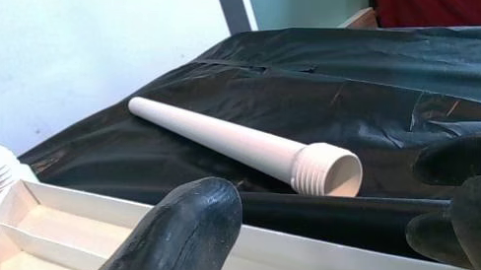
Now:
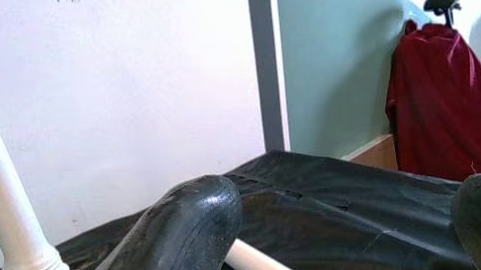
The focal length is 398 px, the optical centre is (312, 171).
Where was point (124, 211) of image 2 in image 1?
[87, 112]
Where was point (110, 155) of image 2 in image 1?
[54, 56]
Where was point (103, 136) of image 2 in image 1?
[38, 35]
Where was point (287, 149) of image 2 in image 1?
[254, 30]
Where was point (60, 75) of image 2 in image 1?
out of view
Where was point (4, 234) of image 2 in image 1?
out of view
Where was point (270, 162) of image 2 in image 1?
[233, 43]
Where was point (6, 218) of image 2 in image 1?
out of view
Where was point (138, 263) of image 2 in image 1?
on the gripper
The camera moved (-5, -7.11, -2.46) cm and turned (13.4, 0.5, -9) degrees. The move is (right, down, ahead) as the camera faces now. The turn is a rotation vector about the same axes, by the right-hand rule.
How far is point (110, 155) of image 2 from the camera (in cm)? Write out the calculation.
Match in image 1: (54, 56)
Lens distortion: small
Corrected for the turn = (54, 56) rotated by (-13.4, -0.5, 9) degrees = (75, 114)
Shift in y = 114 - 155 = -41 px
Pixels from centre = 114 - 171 = -57 px
Depth = (focal length × move down - pixels from centre × move ahead) / shift = (398 × (-7.11) - (-57) × (-2.46)) / (-41) = (-2829.78 - 140.22) / (-41) = -2970 / (-41) = 72.4 cm
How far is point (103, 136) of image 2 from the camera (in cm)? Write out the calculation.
Match in image 1: (38, 35)
Lens distortion: small
Corrected for the turn = (38, 35) rotated by (-13.4, -0.5, 9) degrees = (66, 94)
Shift in y = 94 - 136 = -42 px
Pixels from centre = 94 - 171 = -77 px
Depth = (focal length × move down - pixels from centre × move ahead) / shift = (398 × (-7.11) - (-77) × (-2.46)) / (-42) = (-2829.78 - 189.42) / (-42) = -3019.2 / (-42) = 71.9 cm
